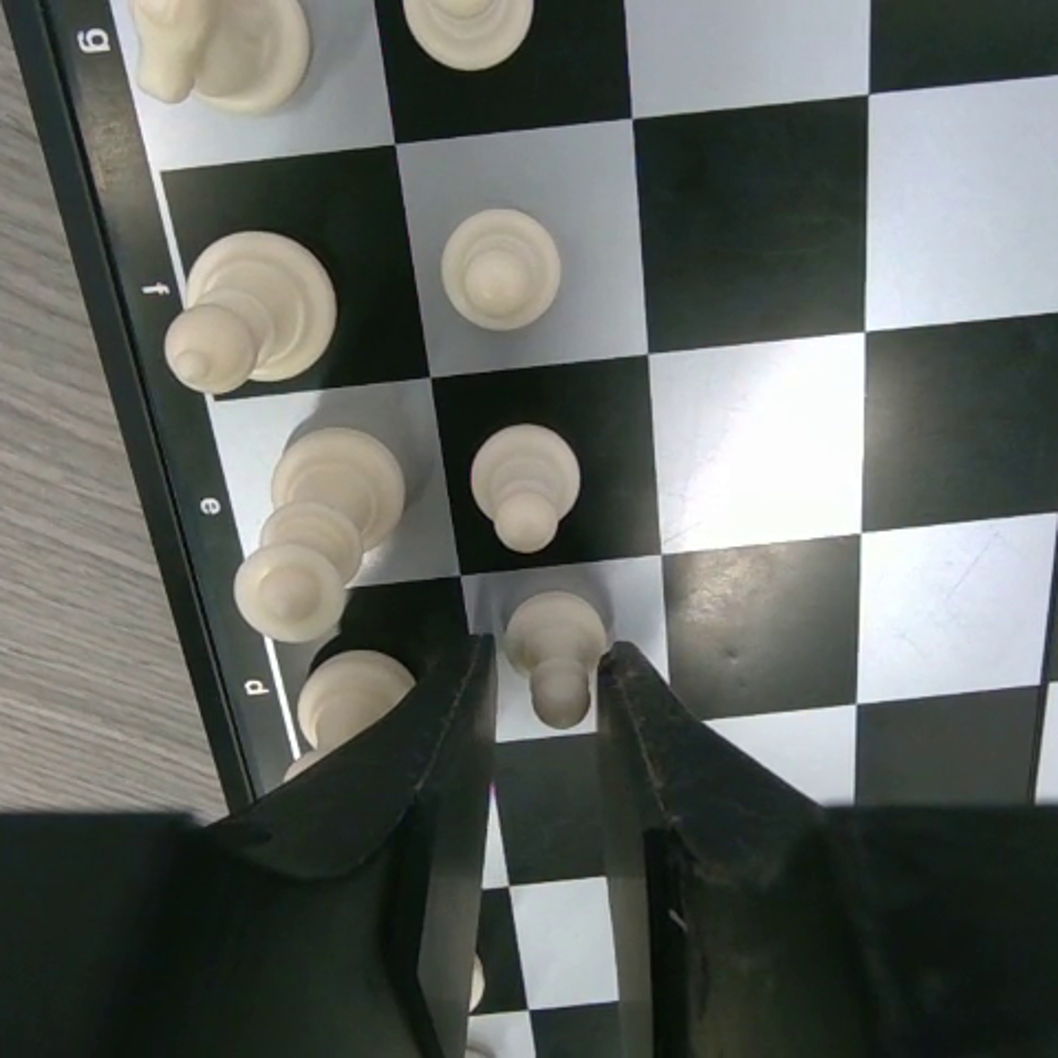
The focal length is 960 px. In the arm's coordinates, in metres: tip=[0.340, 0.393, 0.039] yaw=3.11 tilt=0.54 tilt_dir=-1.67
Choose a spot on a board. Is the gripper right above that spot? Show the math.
Board: pixel (1008, 353)
Spot straight below the gripper: (540, 656)
Offset right in the image: about 0.070 m
Offset up in the image: about 0.046 m
Image right, in the arm's axes = (cos(yaw), sin(yaw)) = (cos(3.11), sin(3.11)) = (-1.000, 0.032)
Image up, in the arm's axes = (-sin(yaw), cos(yaw)) = (-0.032, -1.000)
Move = offset right * image right + offset up * image up = 0.070 * (-1.000, 0.032) + 0.046 * (-0.032, -1.000) = (-0.071, -0.044) m
Target = tip + move = (0.340, 0.393) + (-0.071, -0.044) = (0.269, 0.349) m
Length of the move = sqrt((-0.071)^2 + (-0.044)^2) = 0.084 m
Lined up (within 0.02 m)? 0.084 >= 0.02, so no
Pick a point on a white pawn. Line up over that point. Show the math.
White pawn: pixel (521, 474)
Spot straight below the gripper: (540, 656)
Offset right in the image: about -0.002 m
Offset up in the image: about 0.030 m
Image right, in the arm's axes = (cos(yaw), sin(yaw)) = (cos(3.11), sin(3.11)) = (-1.000, 0.032)
Image up, in the arm's axes = (-sin(yaw), cos(yaw)) = (-0.032, -1.000)
Move = offset right * image right + offset up * image up = -0.002 * (-1.000, 0.032) + 0.030 * (-0.032, -1.000) = (0.001, -0.030) m
Target = tip + move = (0.340, 0.393) + (0.001, -0.030) = (0.341, 0.363) m
Length of the move = sqrt(0.001^2 + (-0.030)^2) = 0.030 m
Lined up before the move (within 0.02 m)? 0.030 >= 0.02, so no
